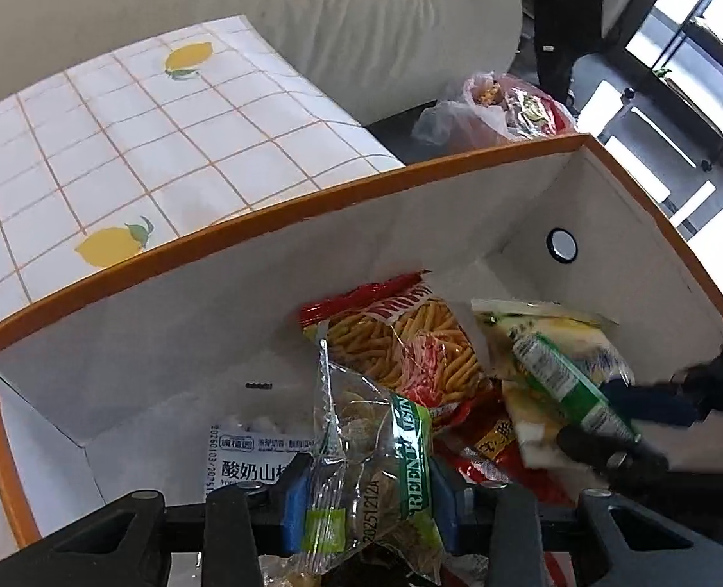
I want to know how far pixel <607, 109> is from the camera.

175.6 cm

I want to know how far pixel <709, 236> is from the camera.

160.7 cm

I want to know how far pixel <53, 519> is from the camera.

10.7 cm

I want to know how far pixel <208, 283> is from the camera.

15.9 cm

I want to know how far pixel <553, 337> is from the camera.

21.8 cm

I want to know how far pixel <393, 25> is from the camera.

64.1 cm

